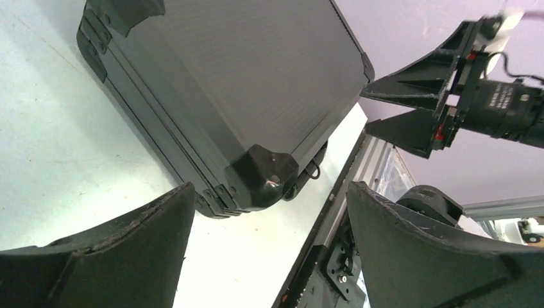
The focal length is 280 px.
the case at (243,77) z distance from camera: 0.233 meters
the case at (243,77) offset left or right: left: 0.023 meters
